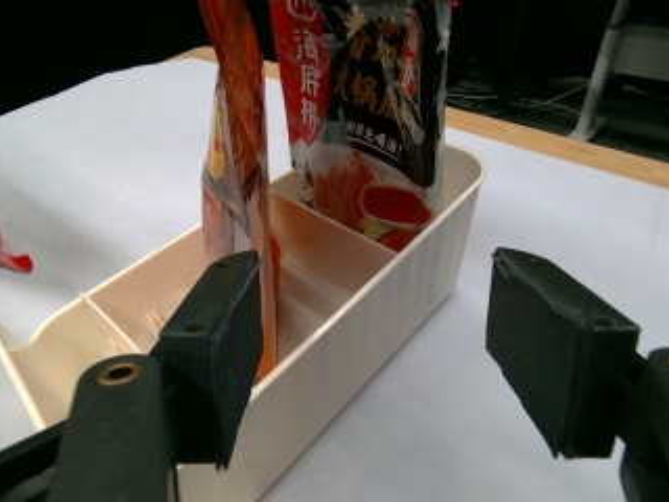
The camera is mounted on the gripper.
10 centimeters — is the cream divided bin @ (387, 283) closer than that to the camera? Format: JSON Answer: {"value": false}
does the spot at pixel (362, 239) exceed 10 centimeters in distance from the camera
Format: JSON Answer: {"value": true}
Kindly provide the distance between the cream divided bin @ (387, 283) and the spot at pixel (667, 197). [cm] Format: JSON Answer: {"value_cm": 29.2}
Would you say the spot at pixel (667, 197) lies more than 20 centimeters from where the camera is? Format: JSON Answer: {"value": true}
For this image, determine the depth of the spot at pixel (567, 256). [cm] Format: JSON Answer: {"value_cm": 31.7}
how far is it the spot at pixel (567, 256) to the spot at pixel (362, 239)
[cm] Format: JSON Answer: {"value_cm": 16.1}
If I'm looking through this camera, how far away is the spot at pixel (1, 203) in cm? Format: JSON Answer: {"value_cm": 42.2}
